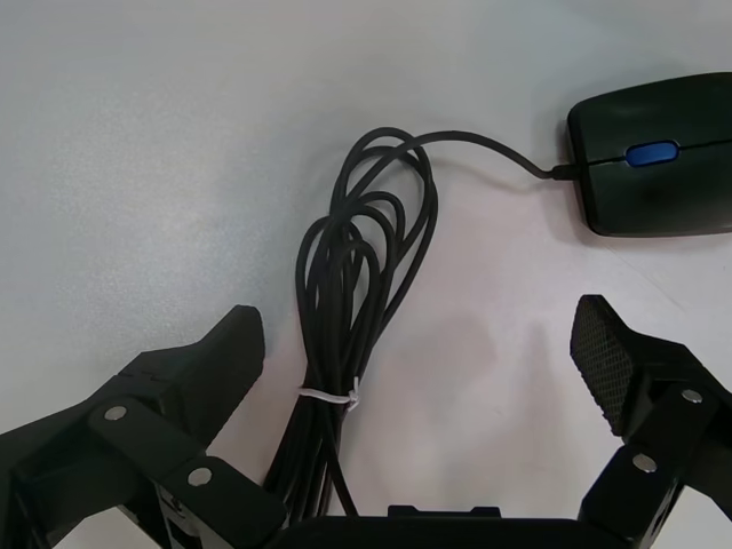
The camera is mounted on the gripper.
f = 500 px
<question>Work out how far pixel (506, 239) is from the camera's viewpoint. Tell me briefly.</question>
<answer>In camera coordinates, pixel (506, 239) has a depth of 7.2 in.</answer>
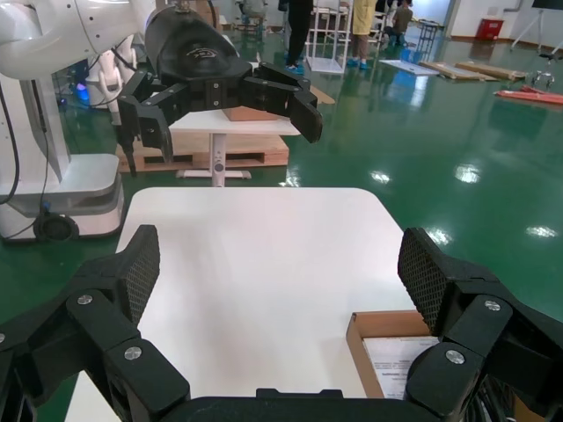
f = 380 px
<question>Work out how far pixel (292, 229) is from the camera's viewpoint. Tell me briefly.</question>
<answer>In camera coordinates, pixel (292, 229) has a depth of 30.8 in.</answer>
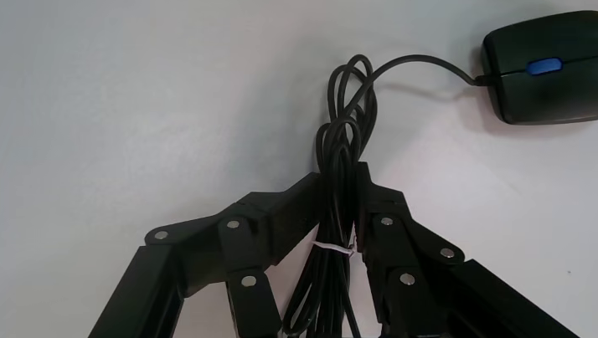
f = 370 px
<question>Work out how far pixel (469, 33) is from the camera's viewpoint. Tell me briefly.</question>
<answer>In camera coordinates, pixel (469, 33) has a depth of 8.3 in.</answer>
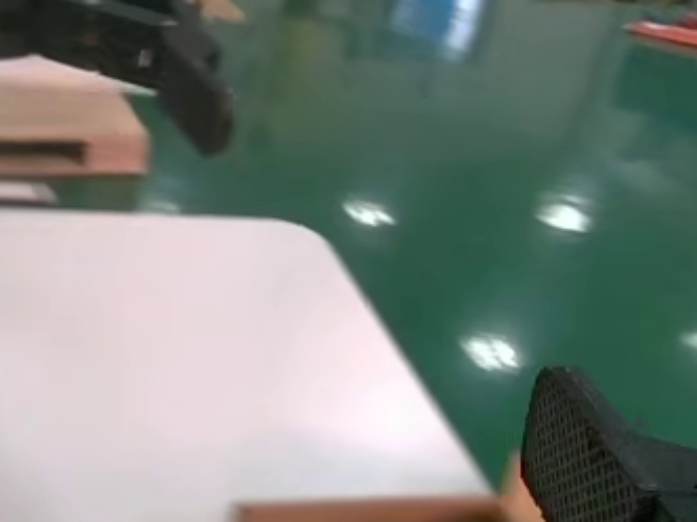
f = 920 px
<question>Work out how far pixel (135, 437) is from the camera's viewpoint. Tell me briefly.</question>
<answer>In camera coordinates, pixel (135, 437) has a depth of 24.3 in.</answer>
